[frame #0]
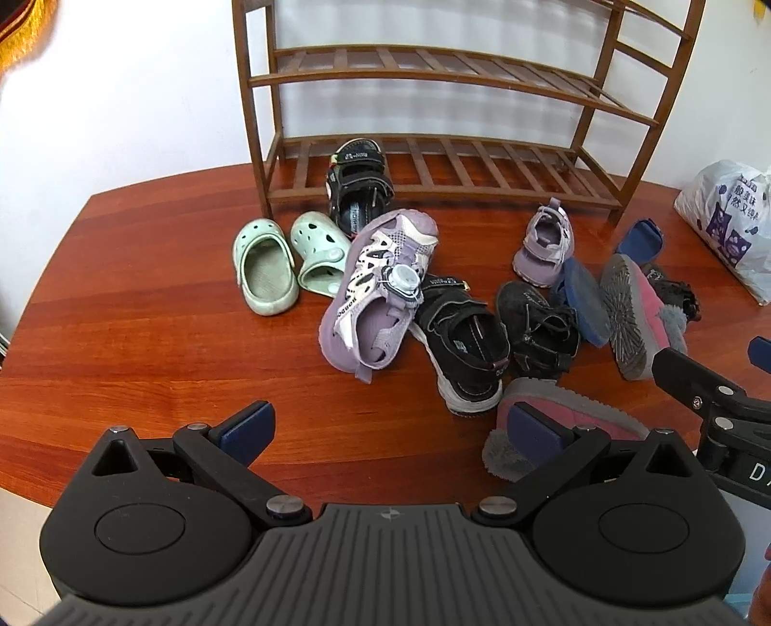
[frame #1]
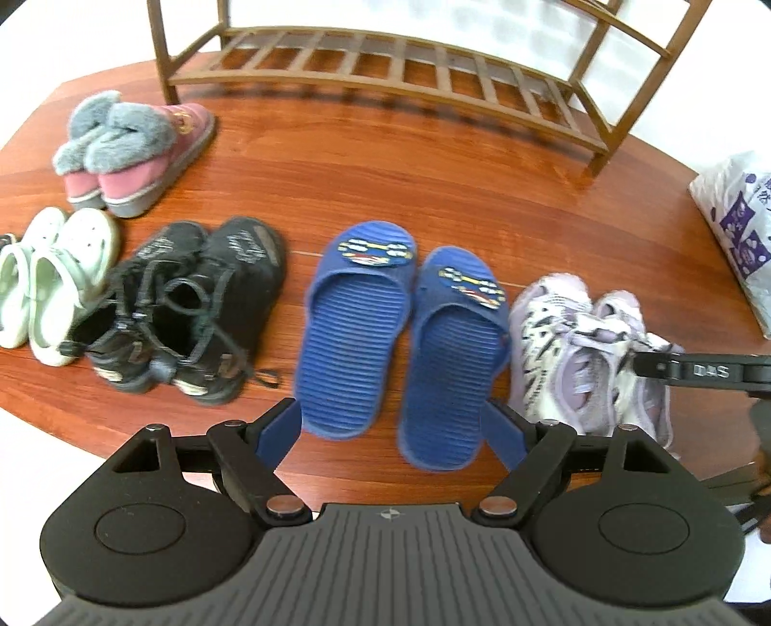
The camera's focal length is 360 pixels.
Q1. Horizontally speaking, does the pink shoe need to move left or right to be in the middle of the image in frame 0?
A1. left

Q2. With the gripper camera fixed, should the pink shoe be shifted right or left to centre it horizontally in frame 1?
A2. right

